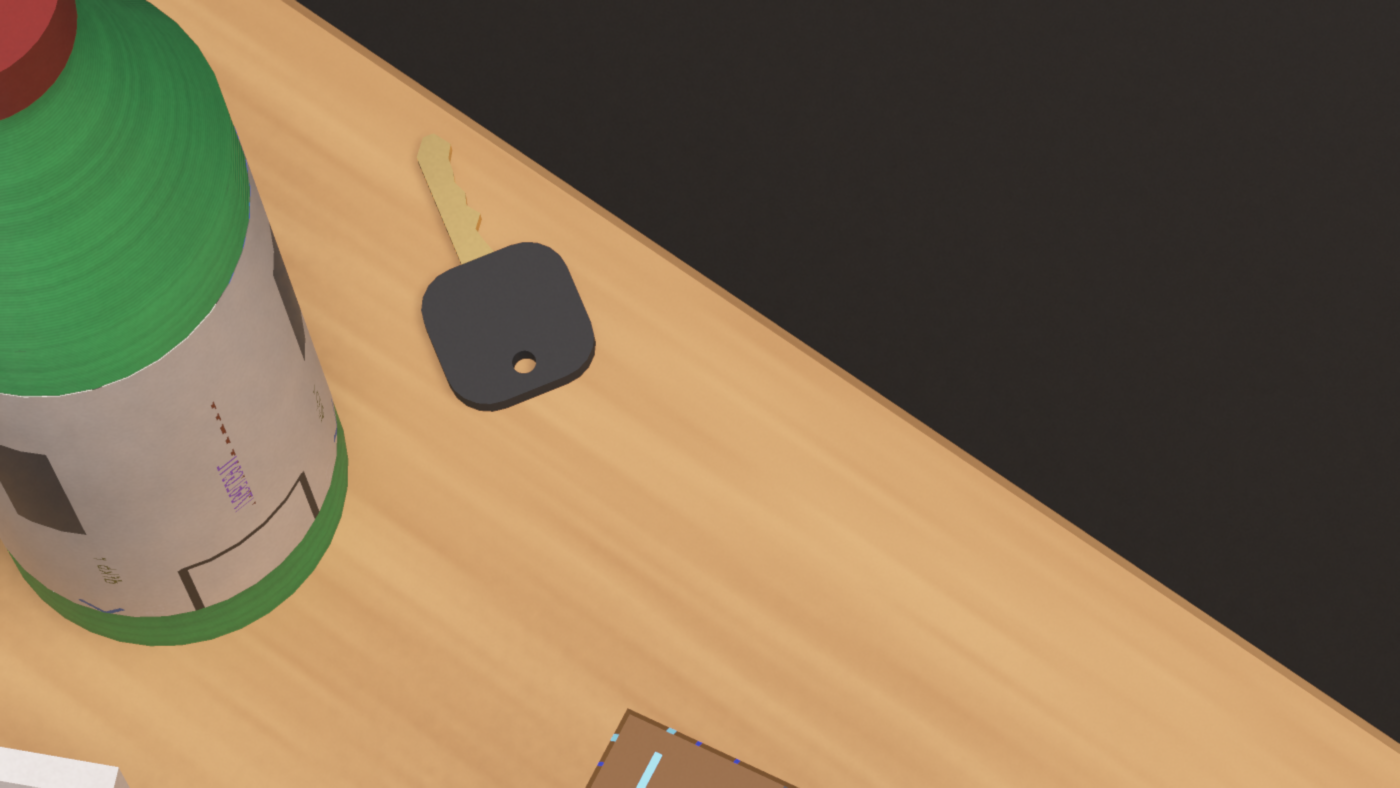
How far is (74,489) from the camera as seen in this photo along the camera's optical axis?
0.826 m

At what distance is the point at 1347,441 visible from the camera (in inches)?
52.57

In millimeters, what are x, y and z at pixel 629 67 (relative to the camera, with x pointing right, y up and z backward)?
(-19, 87, -1460)

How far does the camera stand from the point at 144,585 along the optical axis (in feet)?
2.844

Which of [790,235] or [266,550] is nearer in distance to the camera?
[266,550]

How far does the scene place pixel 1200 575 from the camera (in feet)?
4.917

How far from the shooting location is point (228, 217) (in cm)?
78.5

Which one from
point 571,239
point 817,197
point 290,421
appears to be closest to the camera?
point 290,421

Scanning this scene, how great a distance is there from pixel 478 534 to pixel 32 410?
0.121 m

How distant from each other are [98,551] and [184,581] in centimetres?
2.0

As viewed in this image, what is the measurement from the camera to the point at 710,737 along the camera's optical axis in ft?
2.895

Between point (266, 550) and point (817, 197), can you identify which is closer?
point (266, 550)

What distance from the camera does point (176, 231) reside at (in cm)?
77.3

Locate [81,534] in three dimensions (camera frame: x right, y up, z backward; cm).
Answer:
(-9.6, -2.2, -84.6)

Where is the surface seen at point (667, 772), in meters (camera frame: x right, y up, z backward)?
(-0.004, -0.046, -0.665)

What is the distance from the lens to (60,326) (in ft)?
2.530

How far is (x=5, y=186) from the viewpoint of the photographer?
75.2 centimetres

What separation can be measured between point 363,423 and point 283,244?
3.6 cm

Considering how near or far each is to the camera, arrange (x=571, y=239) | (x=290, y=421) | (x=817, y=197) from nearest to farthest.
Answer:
(x=290, y=421), (x=571, y=239), (x=817, y=197)

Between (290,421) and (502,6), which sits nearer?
(290,421)

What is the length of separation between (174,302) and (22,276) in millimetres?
26

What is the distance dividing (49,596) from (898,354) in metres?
0.645

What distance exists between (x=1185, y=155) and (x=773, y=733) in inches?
15.60
